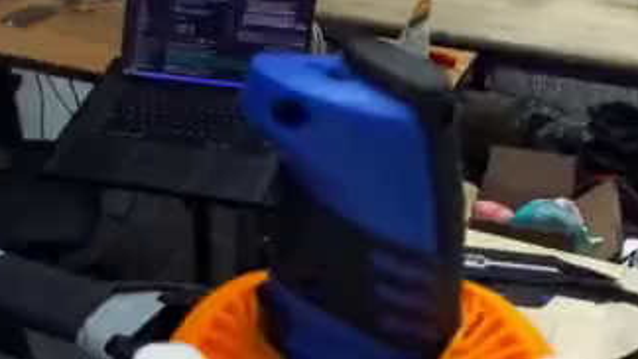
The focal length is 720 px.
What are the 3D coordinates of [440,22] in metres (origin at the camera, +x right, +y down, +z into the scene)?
(0.362, -0.465, 2.169)

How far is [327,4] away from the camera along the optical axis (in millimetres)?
2277

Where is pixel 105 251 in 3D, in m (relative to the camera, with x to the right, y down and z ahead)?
(-0.648, 0.221, 2.214)

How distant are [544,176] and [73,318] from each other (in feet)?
3.007

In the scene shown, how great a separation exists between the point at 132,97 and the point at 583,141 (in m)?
1.768

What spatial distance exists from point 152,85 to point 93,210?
64.0 cm

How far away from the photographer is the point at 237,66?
1.157m

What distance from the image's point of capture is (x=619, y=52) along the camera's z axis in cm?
199.8

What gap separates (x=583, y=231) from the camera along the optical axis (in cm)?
95.6

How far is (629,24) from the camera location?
2.266m

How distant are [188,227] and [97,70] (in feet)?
2.705

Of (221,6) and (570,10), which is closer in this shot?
(221,6)

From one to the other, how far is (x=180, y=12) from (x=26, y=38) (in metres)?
0.863

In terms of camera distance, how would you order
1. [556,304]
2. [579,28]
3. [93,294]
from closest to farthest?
[93,294], [556,304], [579,28]

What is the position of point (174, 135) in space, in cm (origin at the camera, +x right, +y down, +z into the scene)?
(-21.4, -6.5, 108.6)

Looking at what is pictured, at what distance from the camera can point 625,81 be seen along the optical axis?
1961 millimetres

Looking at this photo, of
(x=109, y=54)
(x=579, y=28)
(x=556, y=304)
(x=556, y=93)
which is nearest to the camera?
(x=556, y=304)

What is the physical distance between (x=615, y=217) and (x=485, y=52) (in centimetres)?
111.0

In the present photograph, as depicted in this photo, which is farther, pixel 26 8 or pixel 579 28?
pixel 579 28

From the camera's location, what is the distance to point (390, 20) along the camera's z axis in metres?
2.158

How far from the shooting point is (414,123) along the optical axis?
15.2cm

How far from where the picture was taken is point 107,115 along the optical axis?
1.123 meters
